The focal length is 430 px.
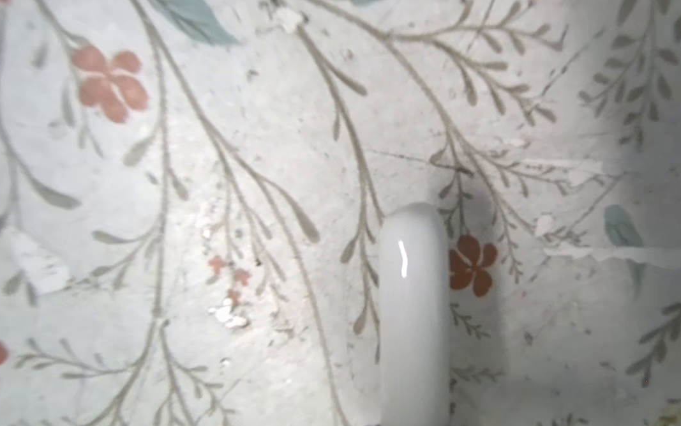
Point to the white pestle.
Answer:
[415,313]

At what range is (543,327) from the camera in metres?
0.103

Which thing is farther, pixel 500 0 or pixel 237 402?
pixel 237 402

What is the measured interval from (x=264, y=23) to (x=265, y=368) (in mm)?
77

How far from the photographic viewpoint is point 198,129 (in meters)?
0.101

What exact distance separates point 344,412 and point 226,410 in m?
0.030

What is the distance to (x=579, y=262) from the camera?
97mm

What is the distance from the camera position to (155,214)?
4.22 inches

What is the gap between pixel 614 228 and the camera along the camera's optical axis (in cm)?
9.4

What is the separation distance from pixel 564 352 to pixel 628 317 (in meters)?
0.019

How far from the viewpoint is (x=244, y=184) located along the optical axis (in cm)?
10.3

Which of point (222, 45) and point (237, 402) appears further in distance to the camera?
point (237, 402)

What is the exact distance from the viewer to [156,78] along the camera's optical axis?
0.100 m

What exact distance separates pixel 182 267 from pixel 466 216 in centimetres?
6.8

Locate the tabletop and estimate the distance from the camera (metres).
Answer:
(159, 168), 0.105 metres

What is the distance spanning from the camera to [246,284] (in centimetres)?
10.9

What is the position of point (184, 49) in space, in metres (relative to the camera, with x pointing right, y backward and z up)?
(-0.032, -0.097, 0.032)

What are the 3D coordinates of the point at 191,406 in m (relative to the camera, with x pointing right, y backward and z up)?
(-0.037, -0.119, -0.046)
